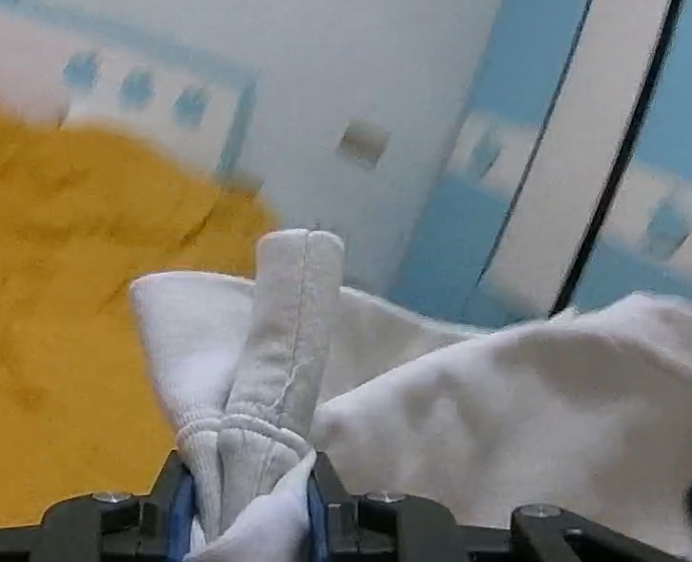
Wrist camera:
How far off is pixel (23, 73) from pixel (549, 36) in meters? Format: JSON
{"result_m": 1.63}
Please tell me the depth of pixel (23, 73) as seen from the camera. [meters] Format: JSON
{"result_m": 1.78}
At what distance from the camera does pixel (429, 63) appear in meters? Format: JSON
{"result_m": 2.37}
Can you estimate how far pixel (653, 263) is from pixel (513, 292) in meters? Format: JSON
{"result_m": 0.49}
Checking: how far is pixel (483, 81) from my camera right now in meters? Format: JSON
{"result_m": 2.42}
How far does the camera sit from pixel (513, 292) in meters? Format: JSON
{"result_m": 2.07}
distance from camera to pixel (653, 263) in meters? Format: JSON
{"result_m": 1.68}
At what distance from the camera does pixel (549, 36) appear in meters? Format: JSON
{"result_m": 2.16}
